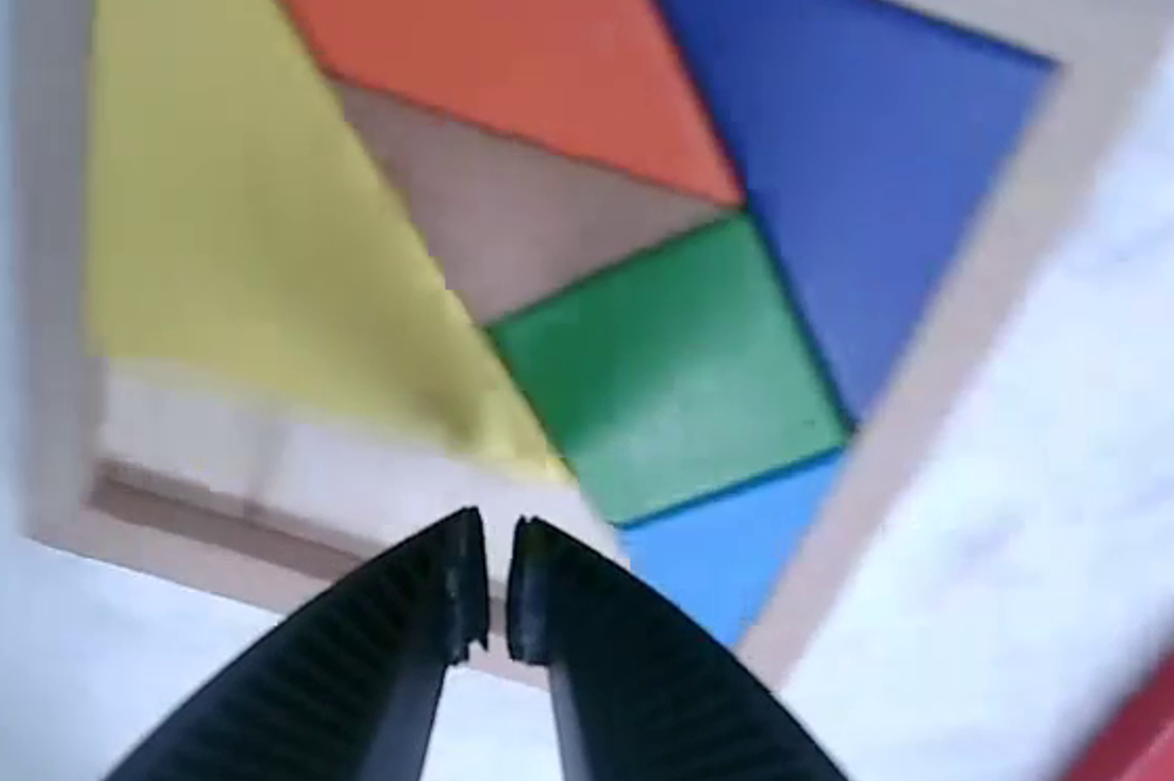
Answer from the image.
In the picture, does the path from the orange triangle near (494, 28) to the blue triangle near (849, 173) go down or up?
down
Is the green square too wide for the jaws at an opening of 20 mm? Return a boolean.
True
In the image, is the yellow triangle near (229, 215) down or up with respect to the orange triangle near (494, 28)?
down
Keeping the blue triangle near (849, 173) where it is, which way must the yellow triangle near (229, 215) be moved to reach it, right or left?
right
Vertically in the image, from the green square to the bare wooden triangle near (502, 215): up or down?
up
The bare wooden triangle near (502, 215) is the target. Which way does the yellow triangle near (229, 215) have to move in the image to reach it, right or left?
right
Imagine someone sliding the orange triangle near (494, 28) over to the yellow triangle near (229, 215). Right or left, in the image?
left
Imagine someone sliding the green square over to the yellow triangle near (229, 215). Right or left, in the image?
left
